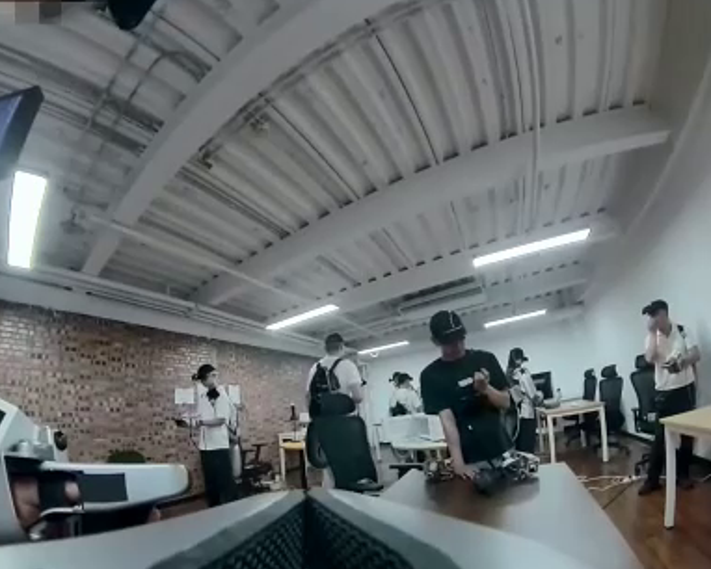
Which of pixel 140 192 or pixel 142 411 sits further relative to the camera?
pixel 142 411

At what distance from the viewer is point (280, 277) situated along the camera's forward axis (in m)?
3.868

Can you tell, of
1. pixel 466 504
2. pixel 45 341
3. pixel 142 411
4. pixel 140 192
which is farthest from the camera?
pixel 142 411

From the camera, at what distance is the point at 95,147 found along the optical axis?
1.502 metres

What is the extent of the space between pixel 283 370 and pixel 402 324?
2.481 metres

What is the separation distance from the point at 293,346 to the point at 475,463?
4.448m

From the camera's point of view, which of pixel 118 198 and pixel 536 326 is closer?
pixel 118 198

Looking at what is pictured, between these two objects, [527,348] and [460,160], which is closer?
[460,160]

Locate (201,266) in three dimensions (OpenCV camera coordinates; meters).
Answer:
(-1.887, -0.290, 3.242)

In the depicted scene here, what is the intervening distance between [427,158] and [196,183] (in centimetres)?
190.5

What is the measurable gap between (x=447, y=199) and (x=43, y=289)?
4181 mm

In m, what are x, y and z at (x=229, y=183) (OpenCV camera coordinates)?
(-1.015, -0.894, 2.248)

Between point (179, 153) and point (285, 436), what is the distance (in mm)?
4418

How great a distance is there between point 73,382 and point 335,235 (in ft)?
10.639

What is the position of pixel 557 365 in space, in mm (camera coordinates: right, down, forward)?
(3684, 1247, 4551)

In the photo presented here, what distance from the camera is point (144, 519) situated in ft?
0.410

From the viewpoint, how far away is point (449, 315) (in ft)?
4.749

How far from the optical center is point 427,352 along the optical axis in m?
5.352

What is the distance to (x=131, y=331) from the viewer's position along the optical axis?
2.856m

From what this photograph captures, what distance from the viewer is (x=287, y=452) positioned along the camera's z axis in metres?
4.269

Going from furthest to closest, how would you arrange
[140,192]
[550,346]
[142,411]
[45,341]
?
[550,346] > [142,411] > [45,341] > [140,192]

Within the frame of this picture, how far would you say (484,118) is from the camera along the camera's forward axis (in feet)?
6.663

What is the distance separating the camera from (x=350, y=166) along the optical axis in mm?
2358
